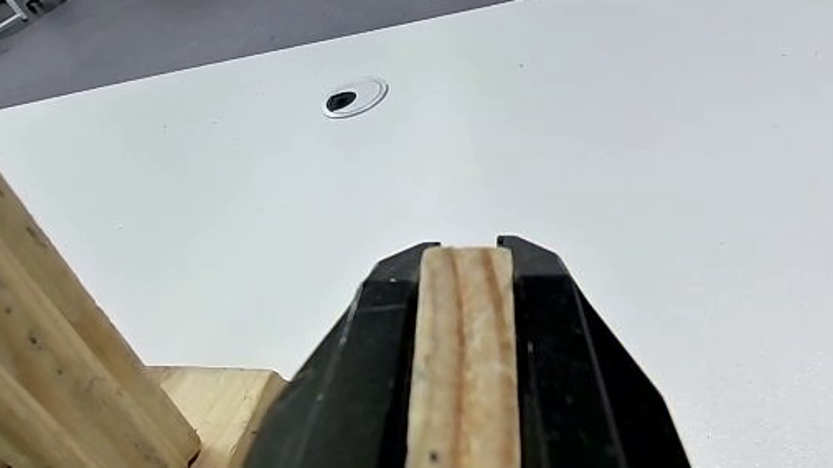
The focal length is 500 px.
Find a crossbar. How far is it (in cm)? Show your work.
Pixel: (459, 401)
Edges: (408, 421), (518, 421)
Size in the image = 518 − 408 = 110 px
Real size ≈ 1.3 cm
Depth = focal length × real size / size in the image = 500 × 1.3 / 110 = 5.9 cm
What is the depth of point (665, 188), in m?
0.242
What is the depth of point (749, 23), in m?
0.310
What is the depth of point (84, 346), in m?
0.134
